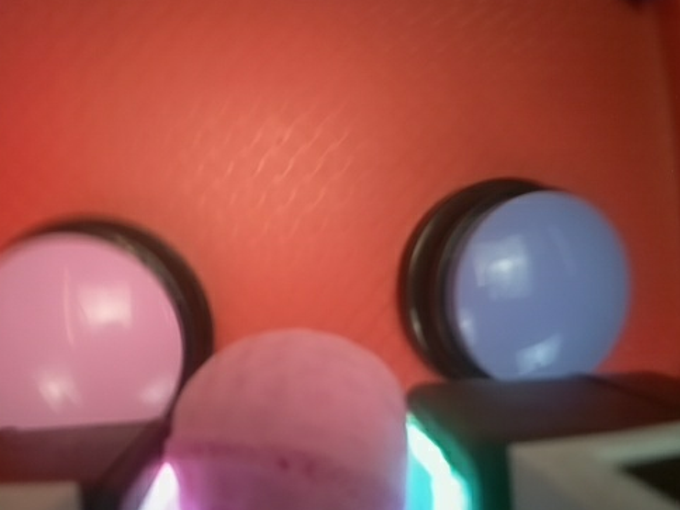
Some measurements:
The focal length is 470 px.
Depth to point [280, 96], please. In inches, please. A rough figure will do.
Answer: Roughly 7in.
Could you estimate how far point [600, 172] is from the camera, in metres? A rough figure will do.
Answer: That's 0.21m.
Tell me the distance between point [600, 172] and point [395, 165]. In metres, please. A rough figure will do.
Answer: Roughly 0.10m in a straight line.
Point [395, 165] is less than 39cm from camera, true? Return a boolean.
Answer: true
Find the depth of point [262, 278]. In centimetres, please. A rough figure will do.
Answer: Its depth is about 18cm.
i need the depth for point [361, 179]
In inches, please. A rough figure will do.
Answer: Maybe 7in.
